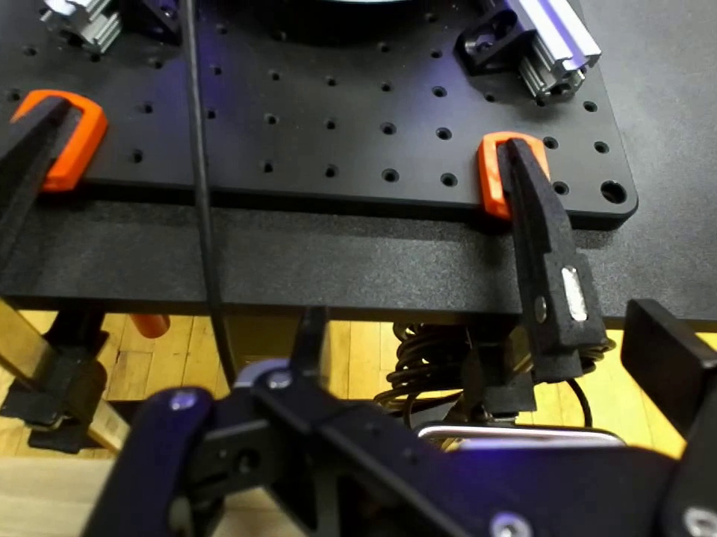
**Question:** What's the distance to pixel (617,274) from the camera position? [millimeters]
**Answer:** 237

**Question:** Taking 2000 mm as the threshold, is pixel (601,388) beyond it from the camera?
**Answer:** no

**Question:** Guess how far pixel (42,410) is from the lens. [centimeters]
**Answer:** 23.0

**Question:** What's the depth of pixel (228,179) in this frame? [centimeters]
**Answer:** 22.0

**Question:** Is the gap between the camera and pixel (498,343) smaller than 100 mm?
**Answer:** no

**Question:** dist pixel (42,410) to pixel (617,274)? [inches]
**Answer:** 9.9

